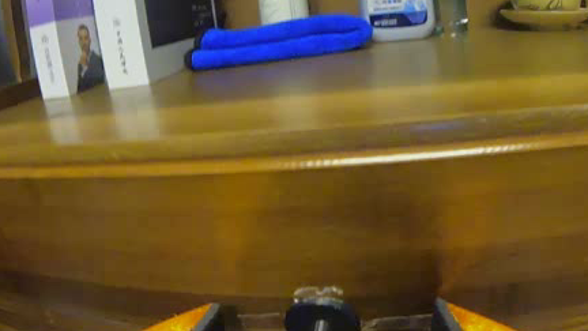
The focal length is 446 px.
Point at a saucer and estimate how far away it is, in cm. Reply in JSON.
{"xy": [549, 19], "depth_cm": 33.9}
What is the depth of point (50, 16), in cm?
26.7
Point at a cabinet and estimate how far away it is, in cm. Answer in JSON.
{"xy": [50, 237], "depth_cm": 15.3}
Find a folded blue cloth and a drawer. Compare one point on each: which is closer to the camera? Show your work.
Folded blue cloth: at (282, 40), depth ≈ 31.5 cm
Drawer: at (378, 241), depth ≈ 13.5 cm
Compare the depths: 13.5 < 31.5
Closer: drawer
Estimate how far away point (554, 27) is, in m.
0.342
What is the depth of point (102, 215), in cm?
14.5
